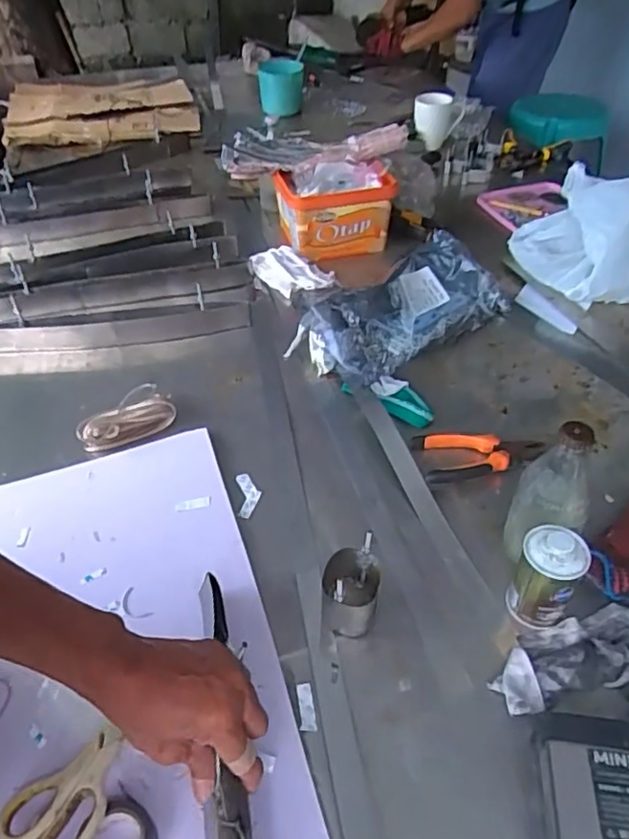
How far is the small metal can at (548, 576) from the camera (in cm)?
55.9
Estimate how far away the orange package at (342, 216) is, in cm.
108.2
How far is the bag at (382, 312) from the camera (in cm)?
88.8
